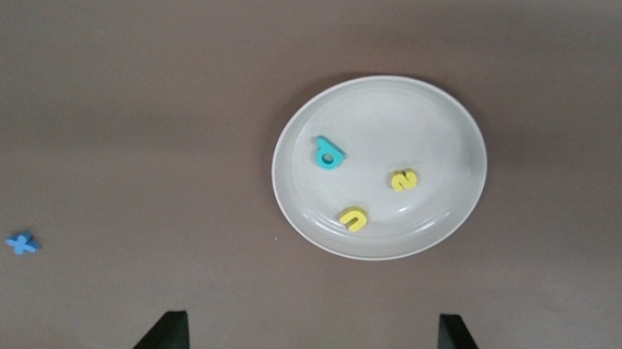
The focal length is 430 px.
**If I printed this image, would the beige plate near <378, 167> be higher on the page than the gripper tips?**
Yes.

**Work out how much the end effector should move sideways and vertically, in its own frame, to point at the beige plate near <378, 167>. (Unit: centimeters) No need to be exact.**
Move 4cm right and 3cm up.

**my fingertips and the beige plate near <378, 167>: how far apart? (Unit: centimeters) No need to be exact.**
It's 26cm.

